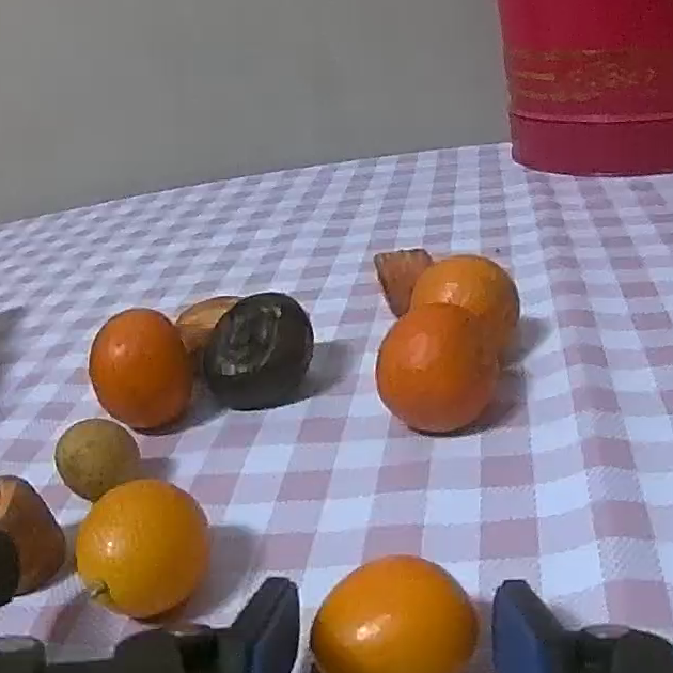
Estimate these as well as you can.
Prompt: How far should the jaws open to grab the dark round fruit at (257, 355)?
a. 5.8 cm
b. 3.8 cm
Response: b.

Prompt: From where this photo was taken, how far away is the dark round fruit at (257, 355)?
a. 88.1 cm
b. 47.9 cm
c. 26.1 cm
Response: c.

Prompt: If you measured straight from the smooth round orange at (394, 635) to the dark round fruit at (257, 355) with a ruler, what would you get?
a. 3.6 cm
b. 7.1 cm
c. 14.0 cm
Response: c.

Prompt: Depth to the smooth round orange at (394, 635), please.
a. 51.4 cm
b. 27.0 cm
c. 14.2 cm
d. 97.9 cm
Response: c.

